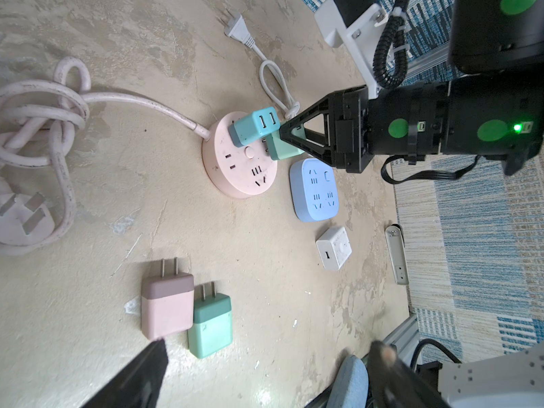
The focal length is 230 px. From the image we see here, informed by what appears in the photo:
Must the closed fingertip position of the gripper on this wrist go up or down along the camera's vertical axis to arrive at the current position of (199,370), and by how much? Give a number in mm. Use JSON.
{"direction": "down", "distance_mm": 114}

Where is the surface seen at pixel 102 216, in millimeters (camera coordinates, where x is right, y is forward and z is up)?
(-148, 197, -10)

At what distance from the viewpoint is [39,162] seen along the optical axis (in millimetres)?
150

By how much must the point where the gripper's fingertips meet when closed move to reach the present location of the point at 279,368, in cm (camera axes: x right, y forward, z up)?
(1.3, 22.1, -16.1)

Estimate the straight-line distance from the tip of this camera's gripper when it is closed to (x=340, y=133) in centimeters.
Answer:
16.0

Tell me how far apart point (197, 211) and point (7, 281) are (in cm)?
14.9

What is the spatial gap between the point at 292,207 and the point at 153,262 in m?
0.219

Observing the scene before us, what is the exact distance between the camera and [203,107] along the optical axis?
28.1 cm

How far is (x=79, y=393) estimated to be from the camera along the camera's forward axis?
17.5 centimetres

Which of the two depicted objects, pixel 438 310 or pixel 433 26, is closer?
pixel 433 26

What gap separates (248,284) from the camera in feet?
0.972

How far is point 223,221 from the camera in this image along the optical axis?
0.282 metres

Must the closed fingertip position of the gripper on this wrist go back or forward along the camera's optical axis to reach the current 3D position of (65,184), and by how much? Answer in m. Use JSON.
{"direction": "forward", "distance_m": 0.063}

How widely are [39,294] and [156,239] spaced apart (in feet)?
0.284

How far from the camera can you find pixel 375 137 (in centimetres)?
20.4

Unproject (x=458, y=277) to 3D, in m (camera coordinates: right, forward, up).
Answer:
(0.524, 0.657, -0.192)

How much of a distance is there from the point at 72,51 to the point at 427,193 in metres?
0.845

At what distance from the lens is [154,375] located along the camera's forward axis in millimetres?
83

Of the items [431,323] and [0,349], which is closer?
[0,349]

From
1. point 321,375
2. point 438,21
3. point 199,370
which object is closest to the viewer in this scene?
point 199,370

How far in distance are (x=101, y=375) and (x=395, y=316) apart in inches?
25.35

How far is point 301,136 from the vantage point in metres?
0.277

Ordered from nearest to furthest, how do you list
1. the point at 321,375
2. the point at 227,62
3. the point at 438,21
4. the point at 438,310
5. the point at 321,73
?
the point at 227,62, the point at 321,375, the point at 321,73, the point at 438,21, the point at 438,310

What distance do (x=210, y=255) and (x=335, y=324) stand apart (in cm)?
28.2

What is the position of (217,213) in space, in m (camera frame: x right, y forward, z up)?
(-0.067, 0.277, -0.010)

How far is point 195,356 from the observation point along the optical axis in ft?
0.736

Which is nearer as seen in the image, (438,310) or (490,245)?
(490,245)
